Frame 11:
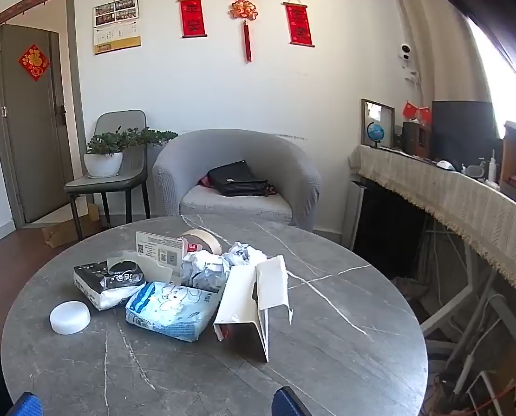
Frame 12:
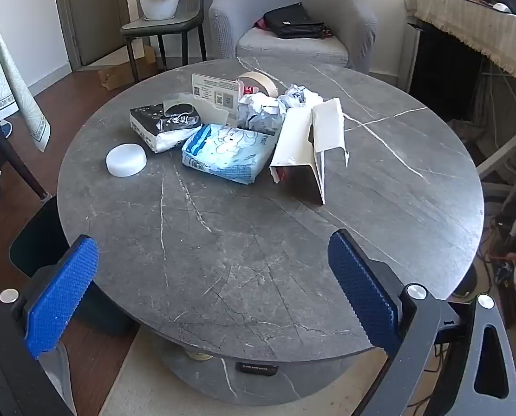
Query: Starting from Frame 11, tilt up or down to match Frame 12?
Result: Down.
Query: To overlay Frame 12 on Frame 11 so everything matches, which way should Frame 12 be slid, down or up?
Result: Down.
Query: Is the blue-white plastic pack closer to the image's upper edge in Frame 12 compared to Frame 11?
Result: Yes.
